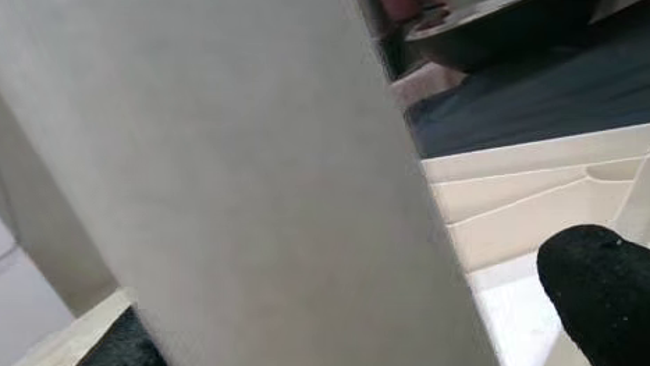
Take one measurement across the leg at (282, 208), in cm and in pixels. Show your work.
Actual size ≈ 3.6 cm
Opposite edges: (116, 277), (413, 154)
Apparent size = sqrt((413 - 116)^2 + (277 - 154)^2) = 321 px
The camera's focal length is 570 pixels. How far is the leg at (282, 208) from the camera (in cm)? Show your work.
Depth = focal length * actual size / apparent size = 570 * 3.6 / 321 = 6.4 cm
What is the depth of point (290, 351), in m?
0.061
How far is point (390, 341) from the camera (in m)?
0.060
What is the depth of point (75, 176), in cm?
6.1
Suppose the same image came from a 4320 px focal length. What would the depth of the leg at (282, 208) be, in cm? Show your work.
Depth = focal length * actual size / apparent size = 4320 * 3.6 / 321 = 48.4 cm
